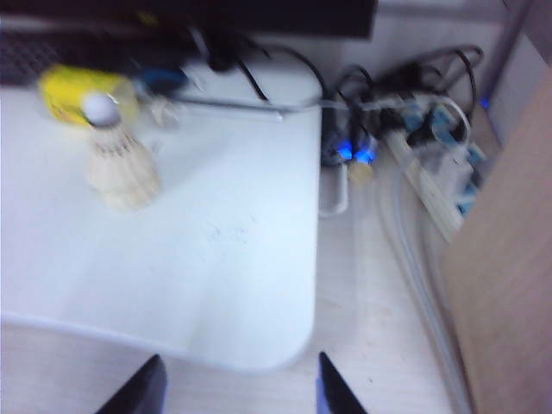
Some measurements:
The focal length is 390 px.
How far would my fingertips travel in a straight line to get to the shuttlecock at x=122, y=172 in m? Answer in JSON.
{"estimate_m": 0.314}

